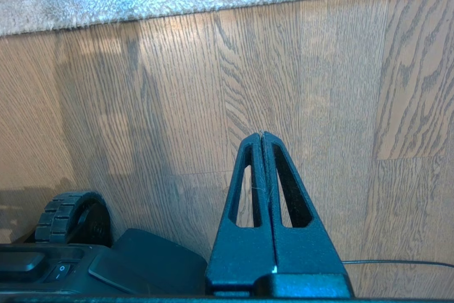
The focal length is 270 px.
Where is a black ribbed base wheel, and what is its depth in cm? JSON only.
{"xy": [75, 222], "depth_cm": 45.2}
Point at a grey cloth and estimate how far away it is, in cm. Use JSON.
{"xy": [0, 17], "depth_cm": 39.9}
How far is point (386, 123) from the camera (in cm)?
45.0
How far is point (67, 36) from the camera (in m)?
0.418
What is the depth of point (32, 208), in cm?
56.4
